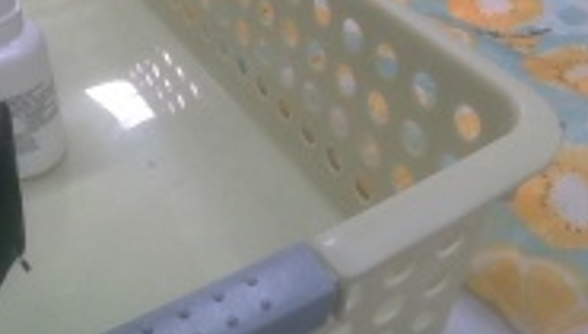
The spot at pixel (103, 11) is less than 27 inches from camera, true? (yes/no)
yes
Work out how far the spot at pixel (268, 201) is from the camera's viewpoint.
9.4 inches
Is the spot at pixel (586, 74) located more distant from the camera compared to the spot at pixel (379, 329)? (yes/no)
yes
